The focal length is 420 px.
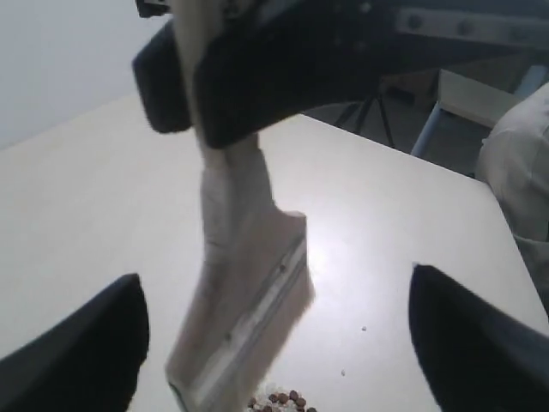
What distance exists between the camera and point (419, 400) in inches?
14.75

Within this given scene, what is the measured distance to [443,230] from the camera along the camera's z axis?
0.645 m

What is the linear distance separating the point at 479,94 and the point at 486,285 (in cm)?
138.7

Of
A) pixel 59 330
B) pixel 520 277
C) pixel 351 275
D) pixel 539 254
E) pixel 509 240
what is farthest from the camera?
pixel 539 254

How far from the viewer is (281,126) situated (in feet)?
2.657

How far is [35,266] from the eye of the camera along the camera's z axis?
0.380 m

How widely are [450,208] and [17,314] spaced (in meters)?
0.634

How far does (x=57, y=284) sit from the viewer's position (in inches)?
14.57

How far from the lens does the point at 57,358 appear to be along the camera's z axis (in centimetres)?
7.6

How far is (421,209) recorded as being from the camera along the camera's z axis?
0.684 m

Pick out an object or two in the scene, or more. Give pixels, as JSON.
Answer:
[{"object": "brush", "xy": [244, 326]}]

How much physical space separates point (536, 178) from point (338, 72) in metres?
0.804

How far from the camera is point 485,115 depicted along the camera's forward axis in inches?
57.59

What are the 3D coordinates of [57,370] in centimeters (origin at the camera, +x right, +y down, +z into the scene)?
(-3.7, 3.2, 7.3)

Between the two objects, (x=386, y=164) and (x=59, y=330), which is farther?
(x=386, y=164)

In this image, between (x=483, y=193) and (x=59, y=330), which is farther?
(x=483, y=193)

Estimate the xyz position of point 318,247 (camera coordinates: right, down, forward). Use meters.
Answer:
(0.056, 0.074, 0.518)

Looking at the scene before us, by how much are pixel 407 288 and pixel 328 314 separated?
12.7 centimetres
